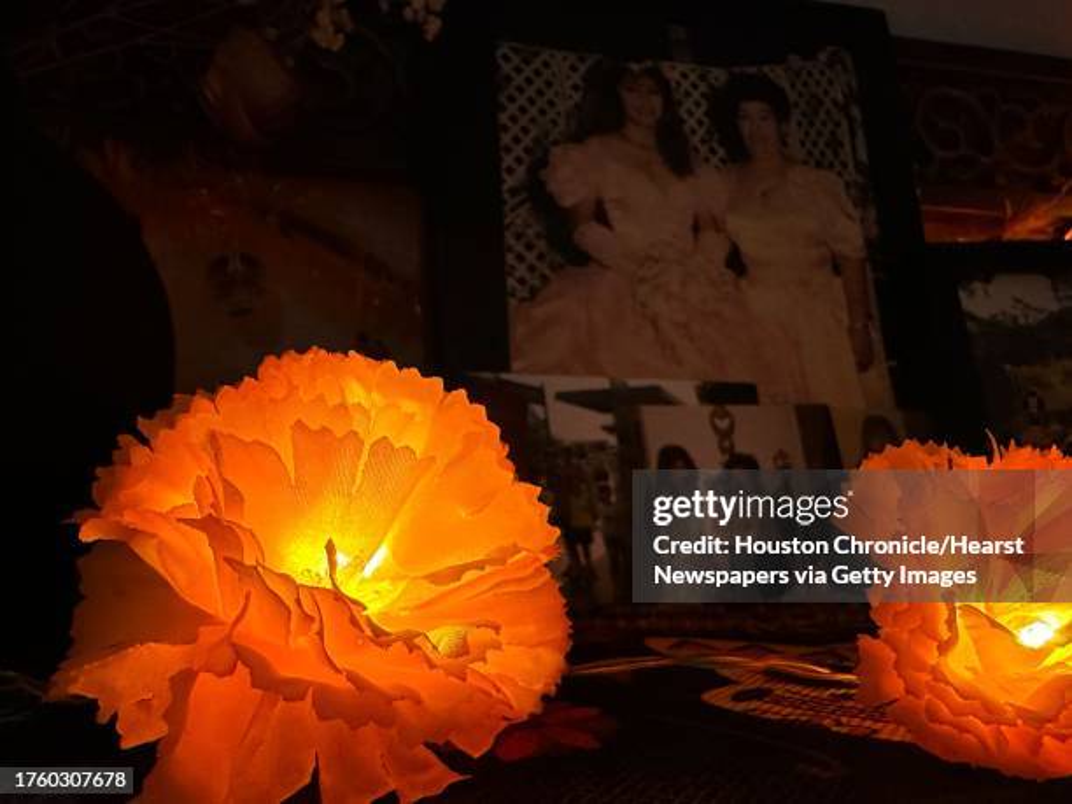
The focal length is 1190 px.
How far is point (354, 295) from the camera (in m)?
0.523
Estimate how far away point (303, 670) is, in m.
0.257
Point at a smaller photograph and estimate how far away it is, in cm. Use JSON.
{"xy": [580, 465], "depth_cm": 48.9}
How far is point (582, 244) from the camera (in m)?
0.523
